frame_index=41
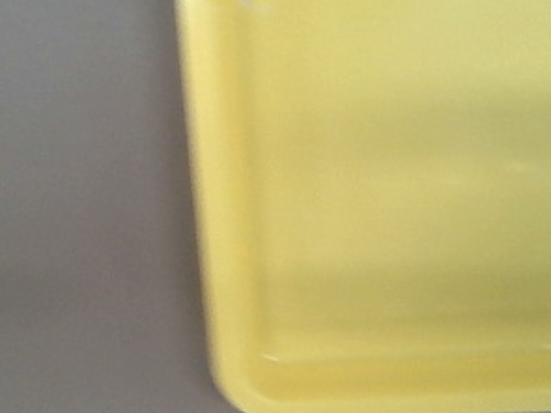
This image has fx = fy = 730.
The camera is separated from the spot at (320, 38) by thirty-seven centimetres.
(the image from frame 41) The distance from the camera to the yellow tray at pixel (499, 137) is thirty-eight centimetres.
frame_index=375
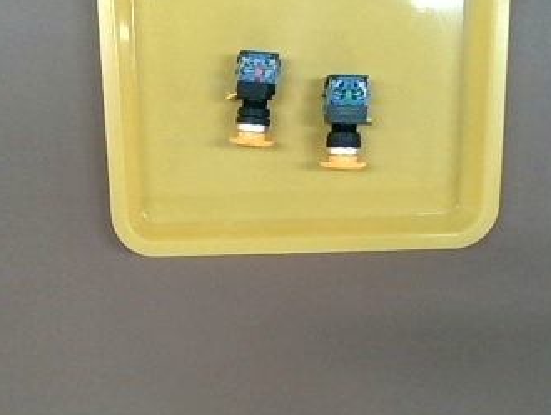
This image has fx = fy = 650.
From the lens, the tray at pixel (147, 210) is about fifty-eight centimetres away.
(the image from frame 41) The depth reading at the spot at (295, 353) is forty-two centimetres.
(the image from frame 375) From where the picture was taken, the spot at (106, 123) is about fifty-six centimetres away.
